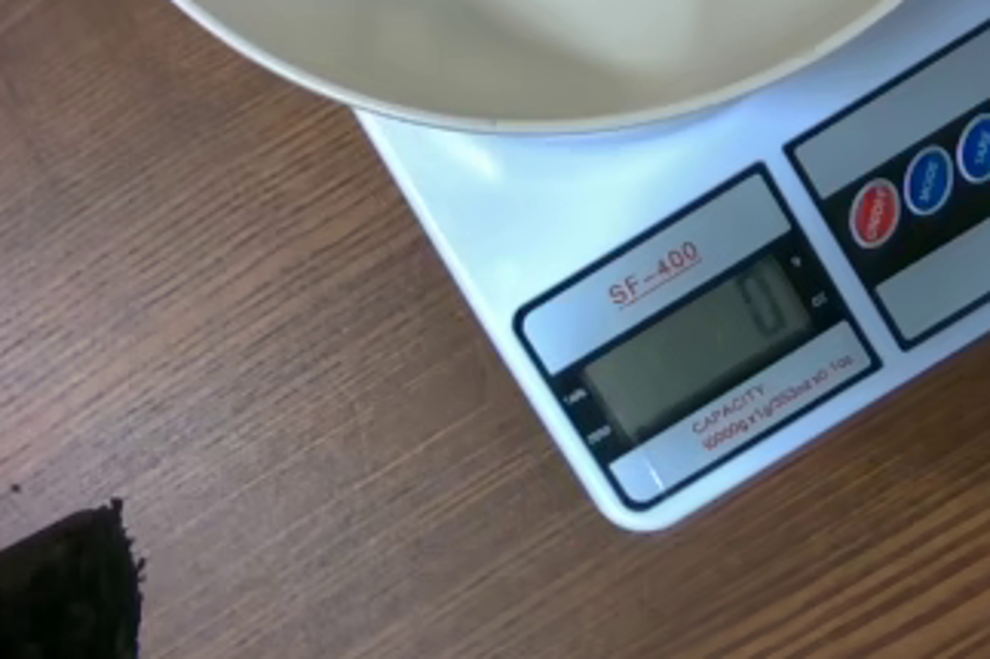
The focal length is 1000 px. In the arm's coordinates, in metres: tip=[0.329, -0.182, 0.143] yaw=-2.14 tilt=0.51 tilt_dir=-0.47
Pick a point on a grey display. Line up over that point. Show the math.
Grey display: pixel (746, 320)
Where the gripper would land: (648, 395)
Offset right in the image ≈ 0.023 m
Offset up in the image ≈ 0.018 m
Image right, in the arm's axes = (cos(yaw), sin(yaw)) = (cos(-2.14), sin(-2.14)) = (-0.539, -0.842)
Image up, in the arm's axes = (-sin(yaw), cos(yaw)) = (0.842, -0.539)
Move = offset right · image right + offset up · image up = 0.023 · (-0.539, -0.842) + 0.018 · (0.842, -0.539) = (0.003, -0.029) m
New position = tip + move = (0.329, -0.182) + (0.003, -0.029) = (0.332, -0.211) m
Length of the move = √(0.003² + (-0.029)²) = 0.029 m
Lined up to begin with (within 0.02 m)? 0.029 ≥ 0.02, so no
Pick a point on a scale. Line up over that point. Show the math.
Scale: pixel (724, 265)
Where the gripper would land: (648, 395)
Offset right in the image ≈ 0.017 m
Offset up in the image ≈ 0.030 m
Image right, in the arm's axes = (cos(yaw), sin(yaw)) = (cos(-2.14), sin(-2.14)) = (-0.539, -0.842)
Image up, in the arm's axes = (-sin(yaw), cos(yaw)) = (0.842, -0.539)
Move = offset right · image right + offset up · image up = 0.017 · (-0.539, -0.842) + 0.030 · (0.842, -0.539) = (0.016, -0.030) m
New position = tip + move = (0.329, -0.182) + (0.016, -0.030) = (0.345, -0.212) m
Length of the move = √(0.016² + (-0.030)²) = 0.034 m
Lined up to begin with (within 0.02 m)? 0.034 ≥ 0.02, so no
